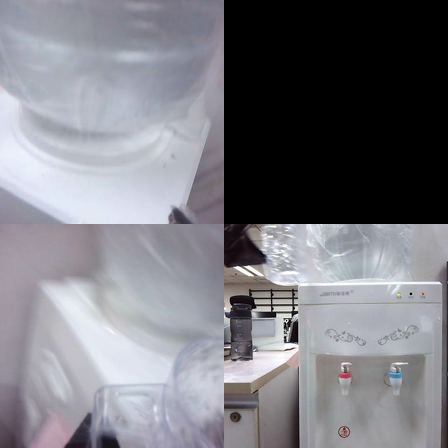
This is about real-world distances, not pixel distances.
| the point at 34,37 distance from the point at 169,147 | 225 mm. |
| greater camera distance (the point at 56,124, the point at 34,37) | The point at 56,124. |
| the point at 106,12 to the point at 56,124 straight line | 167 mm. |
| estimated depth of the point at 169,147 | 368 mm. |
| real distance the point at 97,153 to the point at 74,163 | 27 mm. |
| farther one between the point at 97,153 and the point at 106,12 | The point at 97,153. |
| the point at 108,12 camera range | 202 mm. |
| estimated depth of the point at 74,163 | 315 mm. |
